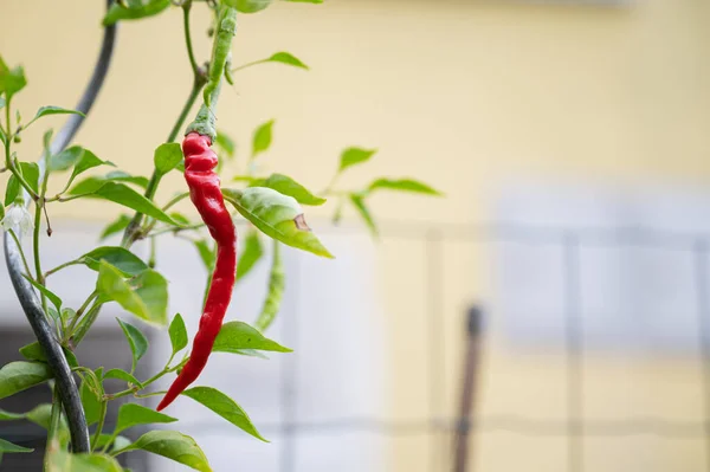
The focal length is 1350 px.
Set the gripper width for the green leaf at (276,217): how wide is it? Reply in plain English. I'd estimate 0.8 inches.
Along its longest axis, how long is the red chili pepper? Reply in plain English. Approximately 4.8 inches.
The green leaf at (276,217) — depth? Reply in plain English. About 23.1 inches.
